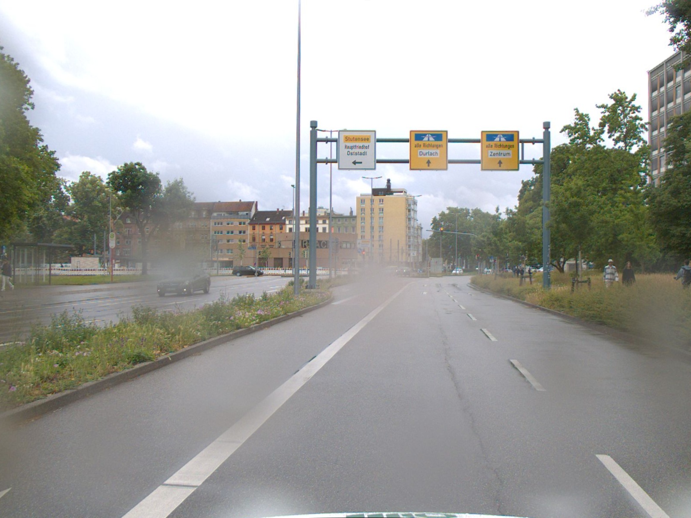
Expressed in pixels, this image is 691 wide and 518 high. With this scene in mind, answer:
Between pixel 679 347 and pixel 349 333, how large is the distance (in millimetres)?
6484

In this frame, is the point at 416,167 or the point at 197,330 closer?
the point at 197,330

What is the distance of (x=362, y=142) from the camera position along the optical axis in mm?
31871

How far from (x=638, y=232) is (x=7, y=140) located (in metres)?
44.4

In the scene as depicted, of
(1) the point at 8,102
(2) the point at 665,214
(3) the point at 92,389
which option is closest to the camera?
(3) the point at 92,389

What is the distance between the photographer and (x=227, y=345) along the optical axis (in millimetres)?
12061

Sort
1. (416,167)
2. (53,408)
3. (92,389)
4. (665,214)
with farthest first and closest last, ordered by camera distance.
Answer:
(665,214) → (416,167) → (92,389) → (53,408)

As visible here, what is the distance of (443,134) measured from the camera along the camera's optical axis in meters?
31.7

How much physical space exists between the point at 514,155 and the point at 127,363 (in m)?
25.7

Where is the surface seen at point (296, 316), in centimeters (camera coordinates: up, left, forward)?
(-152, 136, 1952)

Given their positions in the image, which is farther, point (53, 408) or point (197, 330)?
point (197, 330)

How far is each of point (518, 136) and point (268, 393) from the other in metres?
28.5

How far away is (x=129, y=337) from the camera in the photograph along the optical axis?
34.0 ft

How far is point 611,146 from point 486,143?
33.2 meters

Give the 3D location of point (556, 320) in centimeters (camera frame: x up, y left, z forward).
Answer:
(-173, -622, 2045)

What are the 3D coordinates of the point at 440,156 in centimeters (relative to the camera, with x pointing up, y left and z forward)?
(449, -435, 3175)

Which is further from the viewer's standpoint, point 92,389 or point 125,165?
point 125,165

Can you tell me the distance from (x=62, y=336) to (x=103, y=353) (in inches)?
44.0

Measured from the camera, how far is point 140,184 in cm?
7012

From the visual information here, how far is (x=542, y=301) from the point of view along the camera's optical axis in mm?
28018

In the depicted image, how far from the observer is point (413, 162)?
3180 centimetres

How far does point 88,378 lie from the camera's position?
25.8 ft

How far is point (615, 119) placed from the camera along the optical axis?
192ft
